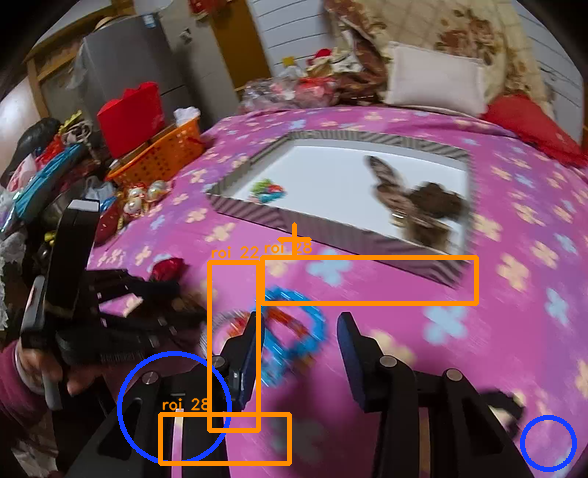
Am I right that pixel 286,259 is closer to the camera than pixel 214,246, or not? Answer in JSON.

{"result": true}

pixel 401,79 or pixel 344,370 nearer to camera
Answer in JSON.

{"result": "pixel 344,370"}

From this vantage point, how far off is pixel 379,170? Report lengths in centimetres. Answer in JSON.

{"result_cm": 22}

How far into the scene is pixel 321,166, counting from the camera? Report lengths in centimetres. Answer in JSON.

{"result_cm": 34}

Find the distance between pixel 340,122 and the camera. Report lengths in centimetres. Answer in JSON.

{"result_cm": 49}

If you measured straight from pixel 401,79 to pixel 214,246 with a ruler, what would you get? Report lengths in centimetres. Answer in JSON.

{"result_cm": 92}

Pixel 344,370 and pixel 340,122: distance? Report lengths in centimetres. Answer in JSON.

{"result_cm": 56}

